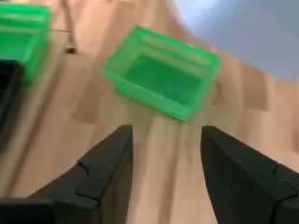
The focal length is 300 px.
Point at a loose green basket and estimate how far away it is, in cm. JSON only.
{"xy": [161, 70], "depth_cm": 51.4}
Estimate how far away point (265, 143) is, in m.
0.439
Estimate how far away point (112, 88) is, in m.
0.492
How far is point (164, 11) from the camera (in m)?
0.603
